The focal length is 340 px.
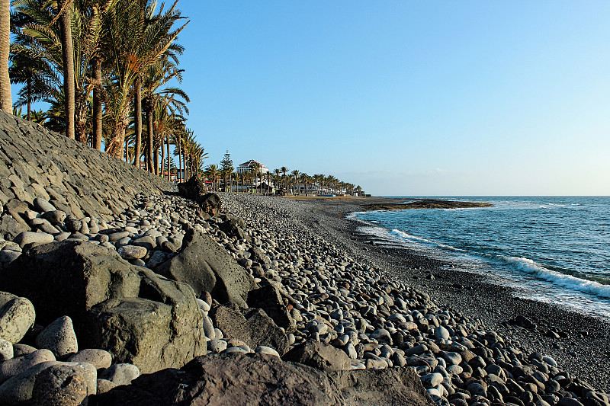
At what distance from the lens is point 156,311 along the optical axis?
316 centimetres

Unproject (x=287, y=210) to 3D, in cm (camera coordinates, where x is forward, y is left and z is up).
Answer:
(3597, 187, -80)

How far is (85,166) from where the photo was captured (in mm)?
11070

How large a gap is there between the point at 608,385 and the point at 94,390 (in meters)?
7.93

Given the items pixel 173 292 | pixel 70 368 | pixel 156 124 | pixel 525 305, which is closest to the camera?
pixel 70 368

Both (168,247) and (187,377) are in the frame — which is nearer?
(187,377)

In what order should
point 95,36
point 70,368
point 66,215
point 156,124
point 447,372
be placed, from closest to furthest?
1. point 70,368
2. point 447,372
3. point 66,215
4. point 95,36
5. point 156,124

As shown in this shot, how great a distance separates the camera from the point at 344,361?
13.4ft

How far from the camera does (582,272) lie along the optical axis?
14648 mm

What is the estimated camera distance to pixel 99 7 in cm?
1773

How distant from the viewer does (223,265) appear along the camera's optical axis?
5.75m

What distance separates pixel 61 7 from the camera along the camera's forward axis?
13672 millimetres

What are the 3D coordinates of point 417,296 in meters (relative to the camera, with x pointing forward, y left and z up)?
(9.58, -3.13, -2.61)

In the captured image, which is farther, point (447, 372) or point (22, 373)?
point (447, 372)

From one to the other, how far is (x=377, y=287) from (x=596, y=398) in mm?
5330

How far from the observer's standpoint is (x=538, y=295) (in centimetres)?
1123

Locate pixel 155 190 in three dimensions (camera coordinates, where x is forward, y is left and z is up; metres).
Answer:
(17.70, 7.66, 0.63)

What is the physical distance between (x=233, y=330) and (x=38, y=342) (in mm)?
1994

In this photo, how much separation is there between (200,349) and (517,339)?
7.50 metres

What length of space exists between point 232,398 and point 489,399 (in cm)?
399

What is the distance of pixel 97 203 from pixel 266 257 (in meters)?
4.59

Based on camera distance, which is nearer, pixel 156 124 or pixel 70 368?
pixel 70 368

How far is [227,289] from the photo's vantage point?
5316mm
